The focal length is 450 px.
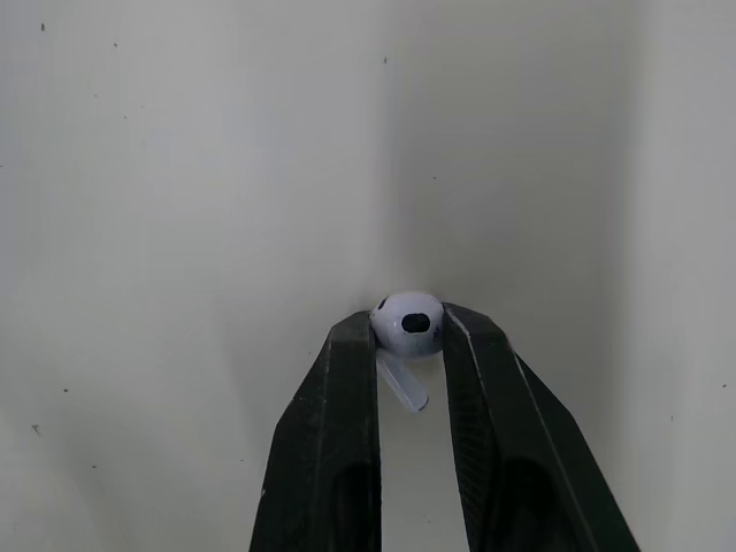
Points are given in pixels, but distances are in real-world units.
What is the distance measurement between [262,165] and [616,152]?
0.241 ft

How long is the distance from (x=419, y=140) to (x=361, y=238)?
2.4cm

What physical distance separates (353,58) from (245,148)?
2.8cm

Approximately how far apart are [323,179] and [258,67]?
0.025 metres

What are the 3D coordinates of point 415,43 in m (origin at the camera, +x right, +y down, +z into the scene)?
(0.009, -0.045, 0.086)

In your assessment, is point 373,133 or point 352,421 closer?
point 352,421

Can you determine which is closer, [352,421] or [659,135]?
[352,421]

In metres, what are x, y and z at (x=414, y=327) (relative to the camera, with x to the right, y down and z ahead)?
(0.009, 0.010, 0.093)

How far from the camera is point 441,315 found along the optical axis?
0.309ft

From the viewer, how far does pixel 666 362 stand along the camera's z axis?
109mm

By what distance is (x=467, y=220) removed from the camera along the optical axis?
97 millimetres

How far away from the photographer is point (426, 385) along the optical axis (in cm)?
10.0

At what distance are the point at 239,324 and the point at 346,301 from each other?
25 mm

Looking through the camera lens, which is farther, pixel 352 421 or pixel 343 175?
pixel 343 175

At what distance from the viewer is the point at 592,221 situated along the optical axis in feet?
0.318

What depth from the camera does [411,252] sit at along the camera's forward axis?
99mm

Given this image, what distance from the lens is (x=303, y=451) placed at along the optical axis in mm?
63

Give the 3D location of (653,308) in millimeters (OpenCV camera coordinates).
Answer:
(66, 7, 104)

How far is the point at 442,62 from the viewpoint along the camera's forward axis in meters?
0.087

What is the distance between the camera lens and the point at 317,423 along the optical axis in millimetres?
66
